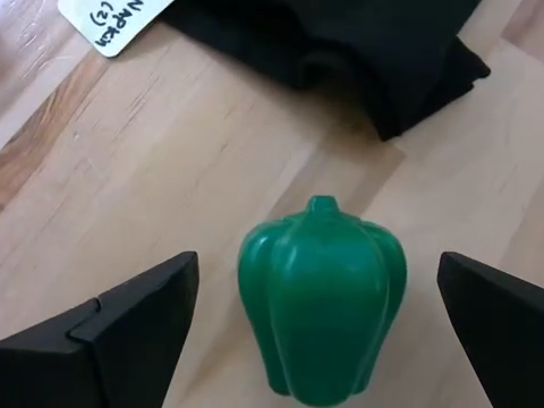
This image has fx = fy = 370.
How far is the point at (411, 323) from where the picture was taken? It's about 0.128 meters away.
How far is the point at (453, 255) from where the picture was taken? It's about 0.101 meters away.
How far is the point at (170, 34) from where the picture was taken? It's about 0.150 meters away.
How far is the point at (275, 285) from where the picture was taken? It's about 0.091 meters away.
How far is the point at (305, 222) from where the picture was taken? It's about 0.097 meters away.
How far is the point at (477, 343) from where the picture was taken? It's about 0.086 meters away.
